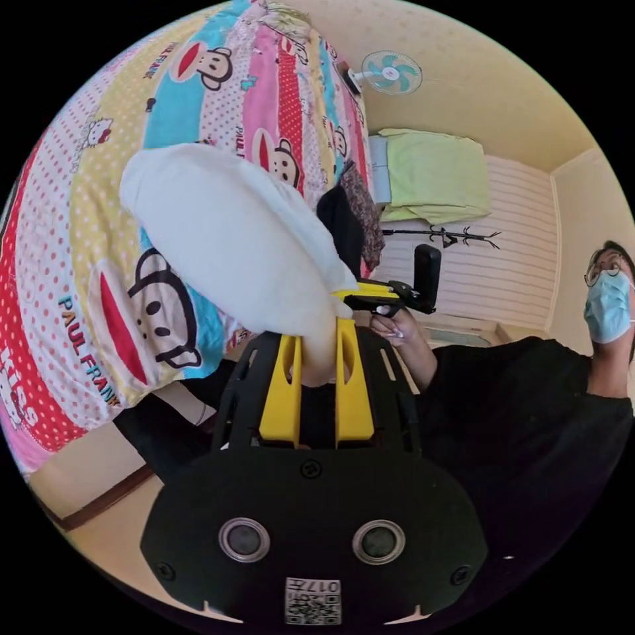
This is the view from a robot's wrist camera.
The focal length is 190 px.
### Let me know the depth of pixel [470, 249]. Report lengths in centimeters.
184.2 cm

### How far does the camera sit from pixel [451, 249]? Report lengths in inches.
77.1 in

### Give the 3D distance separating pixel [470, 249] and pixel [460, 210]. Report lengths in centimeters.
56.1 cm

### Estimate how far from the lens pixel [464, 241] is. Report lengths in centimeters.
183.4 cm

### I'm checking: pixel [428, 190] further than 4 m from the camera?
No

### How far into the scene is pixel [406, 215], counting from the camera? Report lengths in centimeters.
189.8 cm

